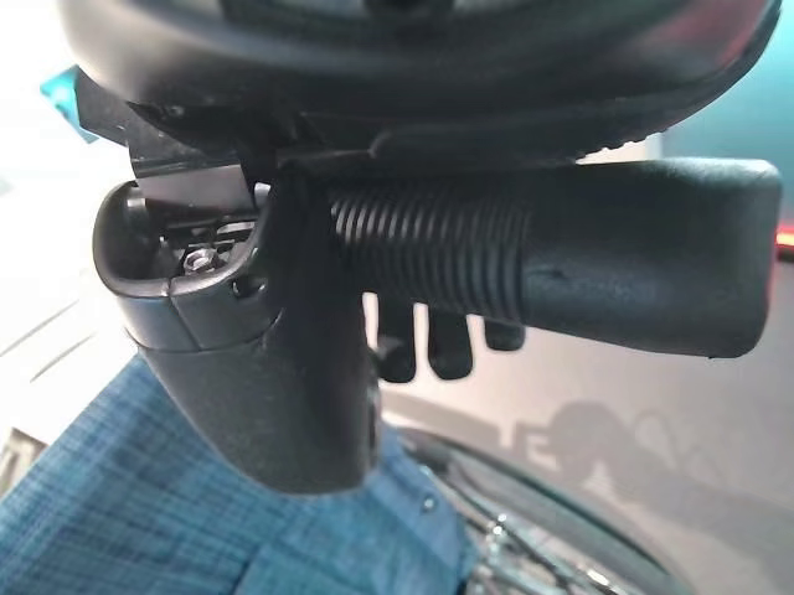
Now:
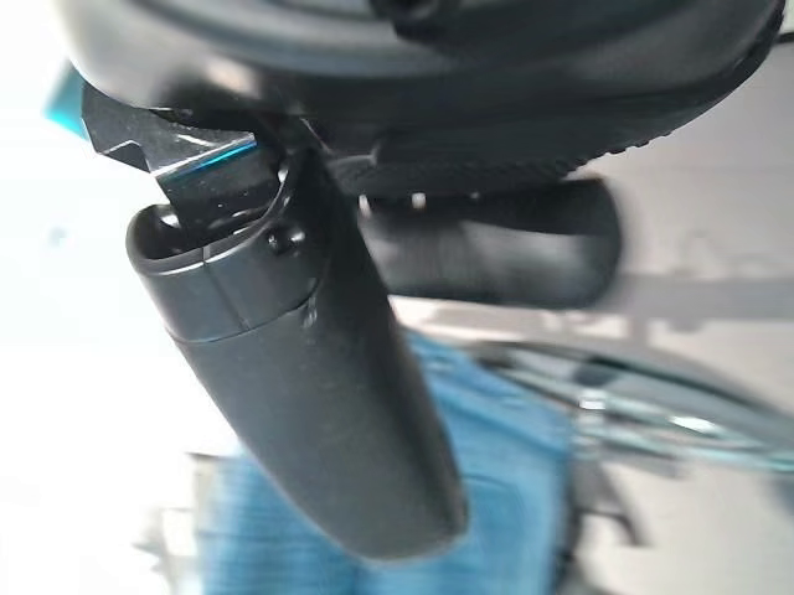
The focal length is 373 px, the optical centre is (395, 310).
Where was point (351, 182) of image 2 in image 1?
on the gripper
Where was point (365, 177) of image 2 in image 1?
on the gripper
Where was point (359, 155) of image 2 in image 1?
on the gripper
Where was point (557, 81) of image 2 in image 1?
on the gripper
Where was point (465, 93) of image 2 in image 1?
on the gripper
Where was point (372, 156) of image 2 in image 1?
on the gripper
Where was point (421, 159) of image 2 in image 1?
on the gripper
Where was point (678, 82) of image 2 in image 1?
on the gripper
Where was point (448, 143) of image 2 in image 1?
on the gripper
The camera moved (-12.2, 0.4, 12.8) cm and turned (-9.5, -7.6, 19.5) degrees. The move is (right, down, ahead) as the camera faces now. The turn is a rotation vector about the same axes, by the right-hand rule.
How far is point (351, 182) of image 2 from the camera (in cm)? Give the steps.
Same point in image 1: it moves with the camera, so can't triangulate
Depth ≈ 8.3 cm
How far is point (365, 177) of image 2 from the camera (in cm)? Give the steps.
Same point in image 1: it moves with the camera, so can't triangulate
Depth ≈ 7.9 cm
